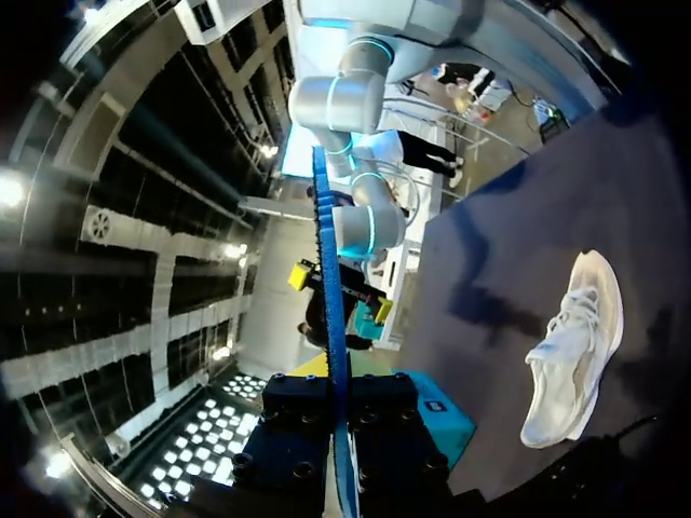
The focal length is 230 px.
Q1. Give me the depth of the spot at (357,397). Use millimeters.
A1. ~76 mm

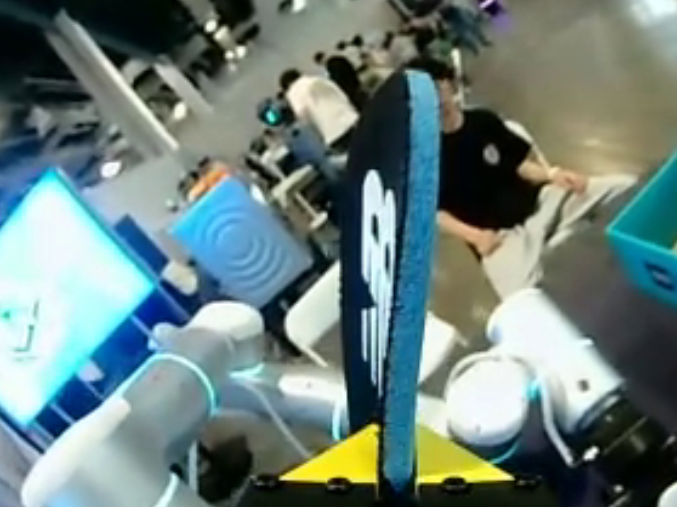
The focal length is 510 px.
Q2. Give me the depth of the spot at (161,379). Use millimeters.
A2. ~510 mm

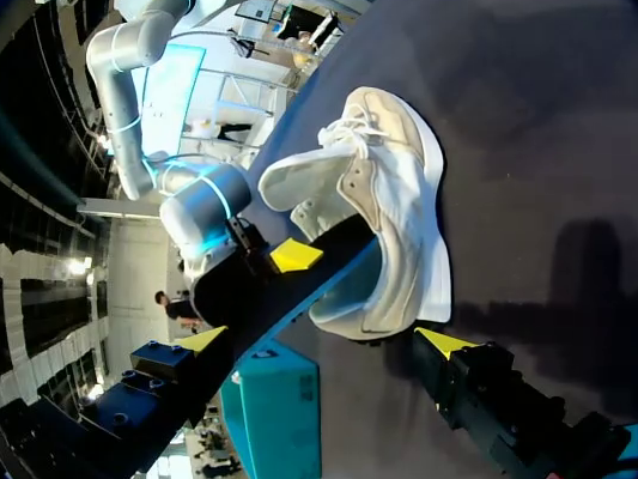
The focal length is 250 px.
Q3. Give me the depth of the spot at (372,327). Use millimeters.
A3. ~182 mm

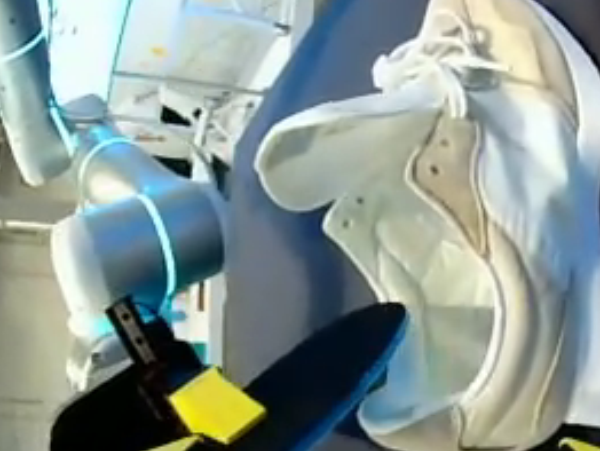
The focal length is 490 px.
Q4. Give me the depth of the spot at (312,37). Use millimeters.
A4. ~705 mm

